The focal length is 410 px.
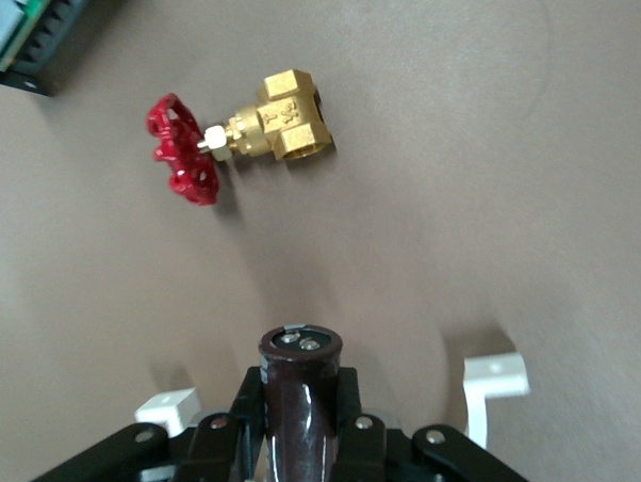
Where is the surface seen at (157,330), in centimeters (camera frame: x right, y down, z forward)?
(-9.6, 5.2, 24.3)

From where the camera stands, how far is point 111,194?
24.1 centimetres

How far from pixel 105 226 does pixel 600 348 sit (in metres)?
0.265

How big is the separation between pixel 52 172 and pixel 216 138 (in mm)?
132

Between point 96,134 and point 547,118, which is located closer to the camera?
point 547,118

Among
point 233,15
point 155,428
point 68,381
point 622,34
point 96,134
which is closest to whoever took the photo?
point 155,428

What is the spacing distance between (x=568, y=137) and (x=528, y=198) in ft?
0.096

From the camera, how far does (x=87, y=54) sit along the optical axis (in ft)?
0.769

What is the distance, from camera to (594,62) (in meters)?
0.166

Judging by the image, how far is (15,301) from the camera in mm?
273

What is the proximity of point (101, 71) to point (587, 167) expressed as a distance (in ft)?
0.823

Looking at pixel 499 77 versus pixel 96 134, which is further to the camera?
pixel 96 134

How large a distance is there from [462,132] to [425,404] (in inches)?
5.17

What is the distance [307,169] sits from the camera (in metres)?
0.206

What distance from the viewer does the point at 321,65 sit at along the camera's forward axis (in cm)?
19.8

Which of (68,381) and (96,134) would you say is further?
(68,381)

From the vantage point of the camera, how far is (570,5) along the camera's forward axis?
0.545ft

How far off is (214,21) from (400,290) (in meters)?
0.164

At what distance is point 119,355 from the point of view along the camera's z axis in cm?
25.4

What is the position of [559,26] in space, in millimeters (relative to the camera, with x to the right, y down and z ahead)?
(98, -88, 168)

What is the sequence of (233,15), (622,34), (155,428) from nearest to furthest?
(155,428)
(622,34)
(233,15)

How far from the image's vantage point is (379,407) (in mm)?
209

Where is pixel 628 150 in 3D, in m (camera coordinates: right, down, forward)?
(0.126, -0.037, 0.166)
